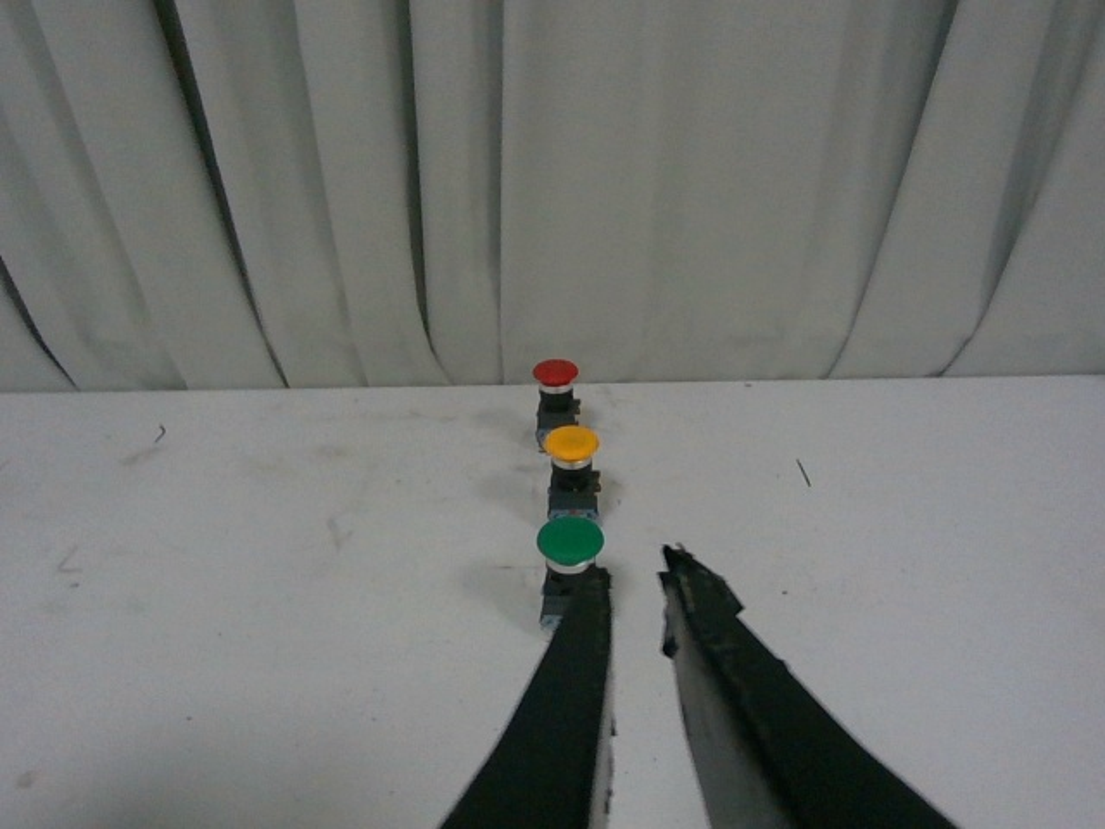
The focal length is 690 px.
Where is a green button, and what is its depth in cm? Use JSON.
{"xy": [568, 556], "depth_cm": 38.6}
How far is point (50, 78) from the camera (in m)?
0.550
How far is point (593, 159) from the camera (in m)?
0.569
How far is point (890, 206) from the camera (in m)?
0.590
